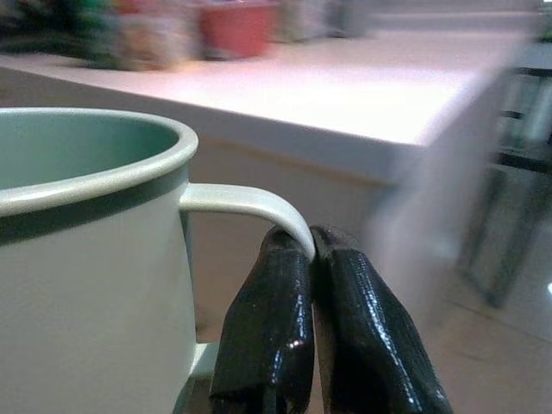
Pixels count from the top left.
Q1. From the camera's viewpoint, is pixel (352, 289) closer in than pixel (94, 134)?
A1. Yes

Q2. closer to camera: pixel (255, 155) or pixel (200, 351)?
A2. Pixel (200, 351)

Q3. Say the depth of pixel (345, 150). Roughly is fine.
A3. 11 inches

